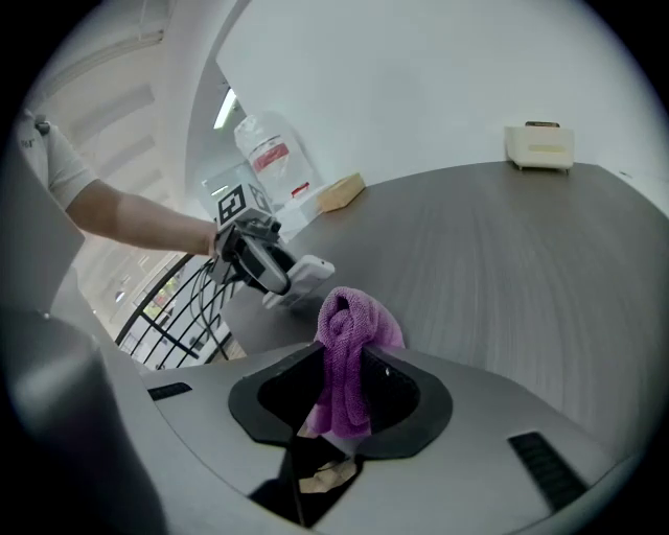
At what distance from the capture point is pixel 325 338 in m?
0.10

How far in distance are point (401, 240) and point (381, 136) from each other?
55.3cm

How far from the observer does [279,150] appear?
584 mm

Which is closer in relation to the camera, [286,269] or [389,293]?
[389,293]

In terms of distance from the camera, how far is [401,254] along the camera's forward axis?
0.803 feet

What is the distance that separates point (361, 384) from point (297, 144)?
892mm

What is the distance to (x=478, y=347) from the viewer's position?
10.2 centimetres

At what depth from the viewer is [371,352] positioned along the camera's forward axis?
0.09 meters

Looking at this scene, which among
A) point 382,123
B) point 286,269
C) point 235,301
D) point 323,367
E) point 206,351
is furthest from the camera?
point 206,351

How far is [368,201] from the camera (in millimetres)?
535

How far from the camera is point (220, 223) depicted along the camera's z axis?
7.35 inches

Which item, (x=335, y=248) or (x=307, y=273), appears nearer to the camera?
(x=307, y=273)

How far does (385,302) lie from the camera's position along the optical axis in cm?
19.1

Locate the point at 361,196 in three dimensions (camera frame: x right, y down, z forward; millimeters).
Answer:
(86, -281, 621)

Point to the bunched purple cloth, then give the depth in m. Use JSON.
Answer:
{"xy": [345, 350], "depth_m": 0.097}

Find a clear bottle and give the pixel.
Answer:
[274, 157]

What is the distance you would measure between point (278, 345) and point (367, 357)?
17.2 centimetres

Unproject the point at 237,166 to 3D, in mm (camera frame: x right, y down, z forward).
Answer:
(-2848, -2721, 3494)

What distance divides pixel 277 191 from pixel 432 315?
0.79 meters
